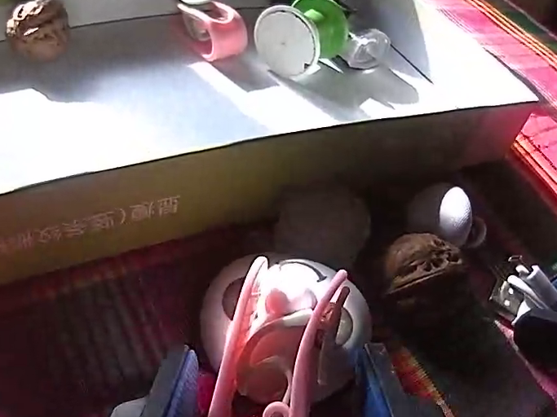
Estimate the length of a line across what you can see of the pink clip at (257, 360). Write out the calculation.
Real span ≈ 2.2 cm
Edge pixels: (224, 350), (316, 379)
Span in pixels = sqrt((316 - 224)^2 + (379 - 350)^2) = 96 px
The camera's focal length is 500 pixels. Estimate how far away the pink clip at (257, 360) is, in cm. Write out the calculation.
Distance = focal length * real span / span in pixels = 500 * 2.2 / 96 = 11.5 cm
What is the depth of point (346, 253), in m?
0.147
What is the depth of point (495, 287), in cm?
16.7
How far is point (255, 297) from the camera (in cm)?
11.9
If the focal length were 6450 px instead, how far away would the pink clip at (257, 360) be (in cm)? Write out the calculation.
Distance = focal length * real span / span in pixels = 6450 * 2.2 / 96 = 147.8 cm
